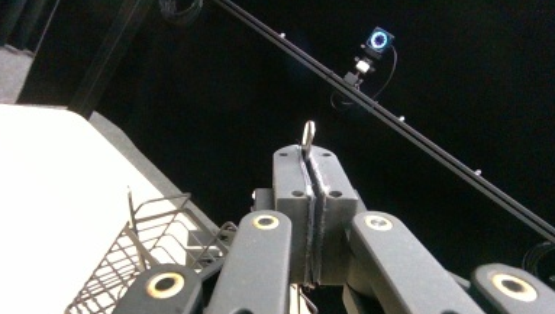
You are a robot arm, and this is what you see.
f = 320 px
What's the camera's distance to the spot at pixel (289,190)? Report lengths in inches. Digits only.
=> 3.5
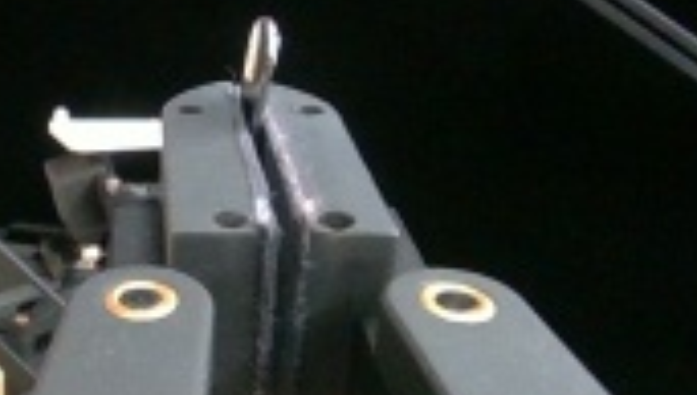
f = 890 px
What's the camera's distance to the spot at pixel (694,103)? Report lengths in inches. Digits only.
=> 44.6
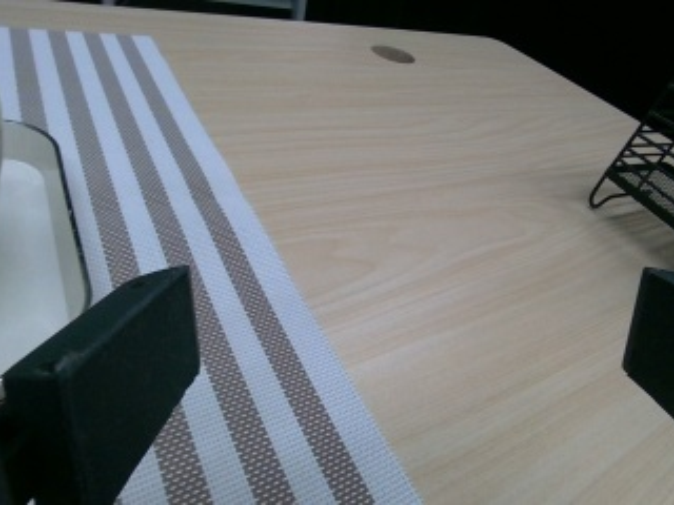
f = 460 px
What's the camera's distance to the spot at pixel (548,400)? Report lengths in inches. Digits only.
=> 7.4
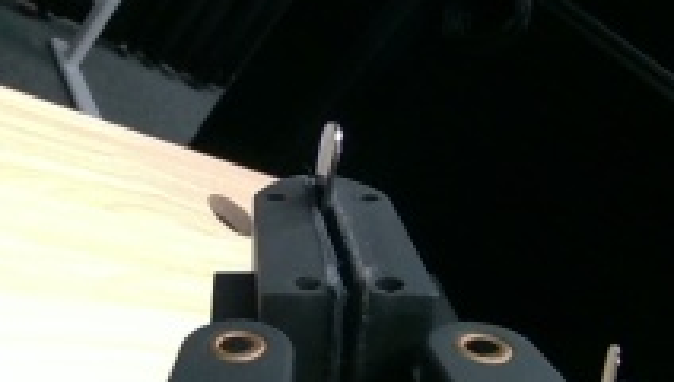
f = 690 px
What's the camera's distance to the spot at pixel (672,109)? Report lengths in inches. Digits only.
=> 54.7
